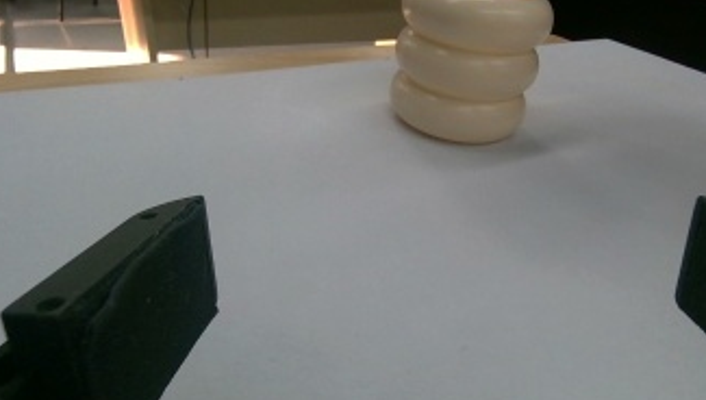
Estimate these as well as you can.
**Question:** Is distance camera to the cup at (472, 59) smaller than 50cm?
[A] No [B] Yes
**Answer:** [B]

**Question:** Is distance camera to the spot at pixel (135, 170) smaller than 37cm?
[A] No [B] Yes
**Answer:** [B]

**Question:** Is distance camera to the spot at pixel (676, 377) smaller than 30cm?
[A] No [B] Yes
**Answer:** [B]

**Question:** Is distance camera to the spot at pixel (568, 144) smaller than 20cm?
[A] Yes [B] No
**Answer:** [B]

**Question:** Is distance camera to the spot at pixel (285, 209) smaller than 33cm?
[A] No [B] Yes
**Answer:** [B]

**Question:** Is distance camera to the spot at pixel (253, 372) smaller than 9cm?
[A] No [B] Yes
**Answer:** [A]

